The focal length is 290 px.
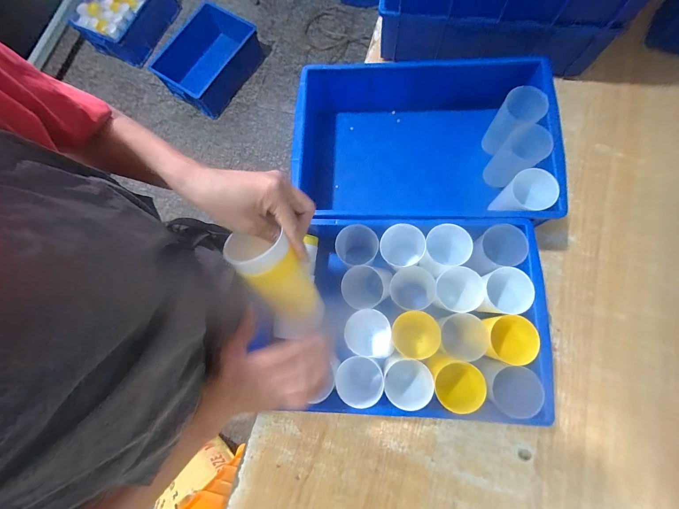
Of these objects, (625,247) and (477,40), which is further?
(477,40)

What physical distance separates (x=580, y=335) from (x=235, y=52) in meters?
1.98

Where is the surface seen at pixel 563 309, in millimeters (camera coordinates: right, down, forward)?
(378, 93, 495)

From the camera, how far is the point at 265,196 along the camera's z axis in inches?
10.67

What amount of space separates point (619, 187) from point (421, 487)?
63.3 centimetres

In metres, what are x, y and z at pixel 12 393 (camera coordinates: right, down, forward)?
(-0.170, 0.072, 0.152)

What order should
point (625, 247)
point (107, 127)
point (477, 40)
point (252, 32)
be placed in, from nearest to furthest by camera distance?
point (107, 127)
point (625, 247)
point (477, 40)
point (252, 32)

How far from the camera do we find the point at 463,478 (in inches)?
17.79

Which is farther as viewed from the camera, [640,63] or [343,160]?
[640,63]

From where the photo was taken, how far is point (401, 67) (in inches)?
19.58

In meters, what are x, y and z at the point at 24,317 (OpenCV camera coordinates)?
(-0.172, 0.034, 0.159)

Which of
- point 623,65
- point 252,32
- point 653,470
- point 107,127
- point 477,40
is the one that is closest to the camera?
point 107,127

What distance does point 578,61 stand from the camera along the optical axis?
557mm

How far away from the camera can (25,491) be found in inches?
6.05

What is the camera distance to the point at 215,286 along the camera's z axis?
15.65 inches

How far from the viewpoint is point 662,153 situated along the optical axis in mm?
560

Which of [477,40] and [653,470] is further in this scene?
[477,40]

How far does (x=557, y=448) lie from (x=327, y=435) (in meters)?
0.36

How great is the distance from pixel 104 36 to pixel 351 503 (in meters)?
2.34

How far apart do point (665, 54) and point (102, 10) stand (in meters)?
2.40

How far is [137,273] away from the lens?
22.3cm

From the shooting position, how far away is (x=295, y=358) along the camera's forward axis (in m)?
0.30

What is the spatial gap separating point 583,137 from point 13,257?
795mm
